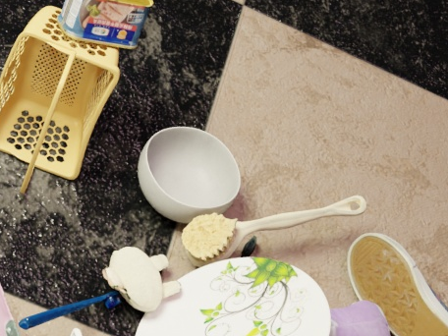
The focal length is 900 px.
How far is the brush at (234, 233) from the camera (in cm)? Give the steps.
Edge pixels: (182, 245), (360, 195)
True span across the view: about 23.8 cm
Apparent span = sqrt((360 - 182)^2 + (245 - 195)^2) = 185 px
Depth = focal length * true span / apparent span = 900 * 23.8 / 185 = 115.8 cm
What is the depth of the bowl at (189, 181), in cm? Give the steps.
Edge pixels: (137, 173), (240, 174)
True span across the view: about 13.5 cm
Apparent span = sqrt((240 - 137)^2 + (174 - 173)^2) = 103 px
Depth = focal length * true span / apparent span = 900 * 13.5 / 103 = 118.0 cm
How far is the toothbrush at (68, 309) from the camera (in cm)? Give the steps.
Edge pixels: (20, 327), (120, 297)
True span across the view: about 11.7 cm
Apparent span = sqrt((120 - 20)^2 + (327 - 297)^2) = 104 px
Depth = focal length * true span / apparent span = 900 * 11.7 / 104 = 101.2 cm
